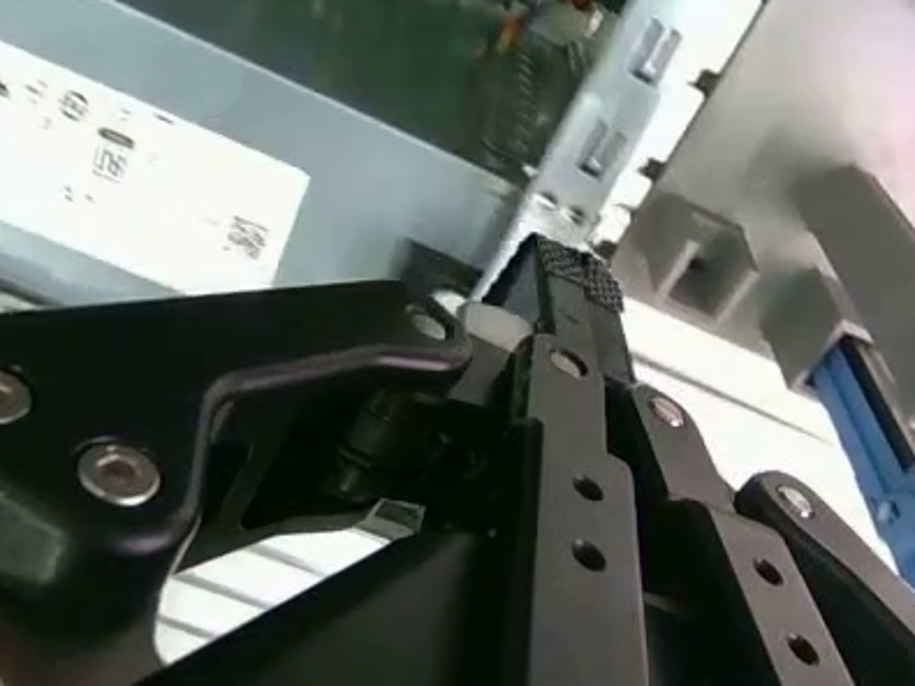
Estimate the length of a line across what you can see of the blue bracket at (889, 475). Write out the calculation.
True span: about 1.9 cm
Edge pixels: (861, 488), (914, 464)
Span in pixels = sqrt((914 - 861)^2 + (488 - 464)^2) = 58 px
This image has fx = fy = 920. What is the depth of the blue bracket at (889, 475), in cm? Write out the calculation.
Distance = focal length * true span / span in pixels = 920 * 1.9 / 58 = 30.1 cm
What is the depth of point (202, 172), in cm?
20.8
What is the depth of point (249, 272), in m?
0.22
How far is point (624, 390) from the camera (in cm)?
13.1
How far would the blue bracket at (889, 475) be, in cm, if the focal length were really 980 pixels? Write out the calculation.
Distance = focal length * true span / span in pixels = 980 * 1.9 / 58 = 32.1 cm
